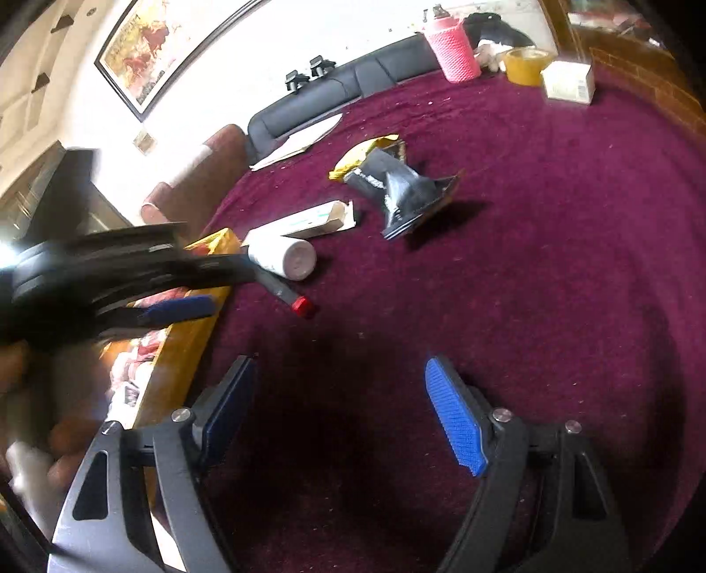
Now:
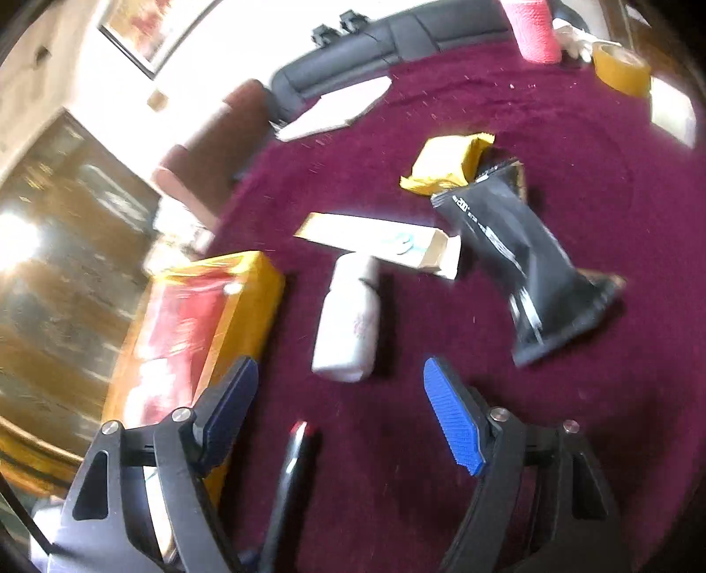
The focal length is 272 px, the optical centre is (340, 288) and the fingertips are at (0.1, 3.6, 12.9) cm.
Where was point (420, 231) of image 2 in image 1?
[330, 204]
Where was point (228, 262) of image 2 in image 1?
[205, 241]
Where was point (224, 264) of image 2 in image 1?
[202, 243]
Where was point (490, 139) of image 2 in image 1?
[394, 137]
